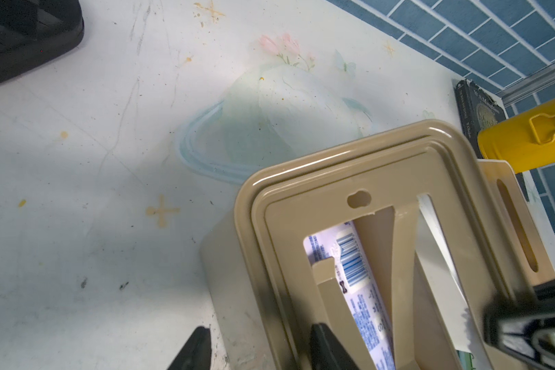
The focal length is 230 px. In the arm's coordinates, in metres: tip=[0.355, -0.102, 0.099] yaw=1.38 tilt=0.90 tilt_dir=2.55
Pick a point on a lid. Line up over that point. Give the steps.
Lid: pixel (415, 161)
Where the gripper would land: (260, 328)
Gap right in the picture ≈ 0.070 m
Gap up in the picture ≈ 0.071 m
Picture right, in the arm's axes = (cos(yaw), sin(yaw)) = (cos(1.38), sin(1.38)) = (0.190, 0.982)
Picture up, in the arm's axes = (-sin(yaw), cos(yaw)) = (-0.982, 0.190)
Move = gap right · picture right + gap up · picture up = 0.070 · (0.190, 0.982) + 0.071 · (-0.982, 0.190) = (-0.056, 0.082) m
New position = tip + move = (0.355, -0.102) + (-0.056, 0.082) = (0.299, -0.020) m
Length of the move = √((-0.056)² + 0.082²) = 0.099 m
Already lined up (within 0.02 m)? 0.099 ≥ 0.02, so no
